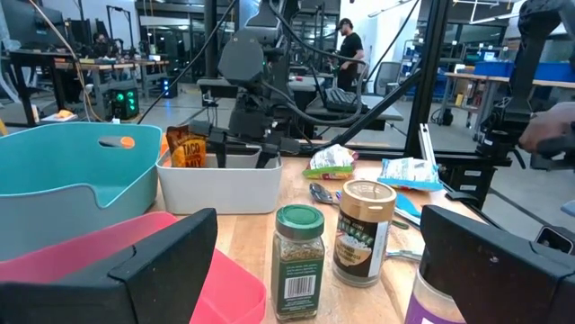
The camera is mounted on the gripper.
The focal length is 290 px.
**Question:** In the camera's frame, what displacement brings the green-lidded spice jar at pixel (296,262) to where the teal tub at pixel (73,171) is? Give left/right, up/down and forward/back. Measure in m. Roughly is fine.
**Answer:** left: 0.38, then up: 0.07, then forward: 0.24

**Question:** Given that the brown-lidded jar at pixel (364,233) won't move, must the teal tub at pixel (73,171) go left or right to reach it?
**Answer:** right

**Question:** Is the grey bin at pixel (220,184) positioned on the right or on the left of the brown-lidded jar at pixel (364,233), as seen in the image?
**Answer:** left

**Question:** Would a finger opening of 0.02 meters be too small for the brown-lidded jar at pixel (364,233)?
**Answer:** yes

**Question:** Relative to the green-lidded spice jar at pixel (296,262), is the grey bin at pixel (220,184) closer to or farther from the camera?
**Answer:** farther

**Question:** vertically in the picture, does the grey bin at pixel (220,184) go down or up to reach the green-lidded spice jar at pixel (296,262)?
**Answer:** down

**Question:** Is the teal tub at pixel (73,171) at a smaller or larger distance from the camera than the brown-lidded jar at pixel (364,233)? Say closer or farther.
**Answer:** farther

